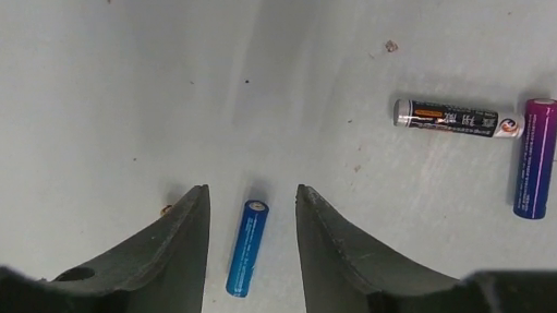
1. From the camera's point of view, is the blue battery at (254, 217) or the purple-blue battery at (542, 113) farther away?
The blue battery
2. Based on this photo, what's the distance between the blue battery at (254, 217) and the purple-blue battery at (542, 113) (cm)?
~10.8 cm
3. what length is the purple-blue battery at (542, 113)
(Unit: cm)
~4.3 cm
